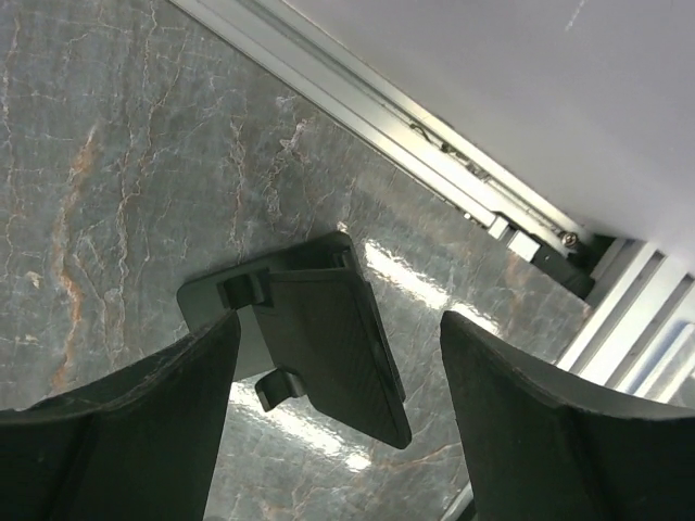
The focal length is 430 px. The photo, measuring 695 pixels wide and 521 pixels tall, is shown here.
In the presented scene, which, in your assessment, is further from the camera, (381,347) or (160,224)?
(160,224)

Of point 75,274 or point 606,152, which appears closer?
point 606,152

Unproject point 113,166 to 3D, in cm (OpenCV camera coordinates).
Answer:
(-14.0, -5.7, 25.5)

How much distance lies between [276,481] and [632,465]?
282mm

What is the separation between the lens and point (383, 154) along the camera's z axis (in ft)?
0.888

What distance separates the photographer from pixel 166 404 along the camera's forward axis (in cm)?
8.9

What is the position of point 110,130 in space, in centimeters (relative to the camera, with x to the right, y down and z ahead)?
(-14.1, -7.8, 25.2)

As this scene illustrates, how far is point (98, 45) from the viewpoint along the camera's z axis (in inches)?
9.65

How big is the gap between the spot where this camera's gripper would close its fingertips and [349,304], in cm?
1.2

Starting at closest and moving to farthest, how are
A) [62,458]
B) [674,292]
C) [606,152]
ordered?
[62,458]
[606,152]
[674,292]

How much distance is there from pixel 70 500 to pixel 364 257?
0.223m

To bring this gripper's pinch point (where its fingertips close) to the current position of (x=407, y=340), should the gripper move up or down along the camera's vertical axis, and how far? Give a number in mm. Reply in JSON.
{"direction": "down", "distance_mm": 32}

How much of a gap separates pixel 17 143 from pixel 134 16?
0.333 ft

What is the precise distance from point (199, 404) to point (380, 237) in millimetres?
184

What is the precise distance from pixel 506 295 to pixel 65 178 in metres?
0.289

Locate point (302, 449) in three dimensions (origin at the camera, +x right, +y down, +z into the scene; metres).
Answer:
(-0.030, 0.129, 0.289)

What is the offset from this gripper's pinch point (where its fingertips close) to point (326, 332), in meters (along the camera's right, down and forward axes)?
(-0.005, 0.006, 0.010)

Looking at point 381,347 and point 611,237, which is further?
point 611,237

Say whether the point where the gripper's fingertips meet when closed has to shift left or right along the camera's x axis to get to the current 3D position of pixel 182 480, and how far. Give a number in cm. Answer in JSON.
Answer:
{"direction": "left", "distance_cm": 3.6}

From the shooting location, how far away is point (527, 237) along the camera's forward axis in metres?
0.294

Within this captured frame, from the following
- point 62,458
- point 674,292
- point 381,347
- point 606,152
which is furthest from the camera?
point 674,292

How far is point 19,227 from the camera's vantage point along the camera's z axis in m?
0.255

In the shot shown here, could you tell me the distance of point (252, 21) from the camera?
0.249 meters

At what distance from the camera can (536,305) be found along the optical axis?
11.40 inches

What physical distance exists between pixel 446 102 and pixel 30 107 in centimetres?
24.2

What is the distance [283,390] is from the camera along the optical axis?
21.6 cm

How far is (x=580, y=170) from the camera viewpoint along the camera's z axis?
0.229m
